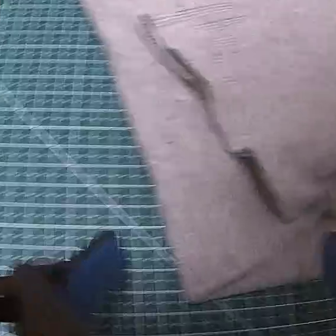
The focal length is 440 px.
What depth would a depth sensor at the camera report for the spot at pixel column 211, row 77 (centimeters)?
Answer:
21.0 centimeters.
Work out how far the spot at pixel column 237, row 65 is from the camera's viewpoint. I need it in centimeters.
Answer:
21.5 centimeters.
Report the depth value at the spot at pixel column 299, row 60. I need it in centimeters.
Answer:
22.0 centimeters.
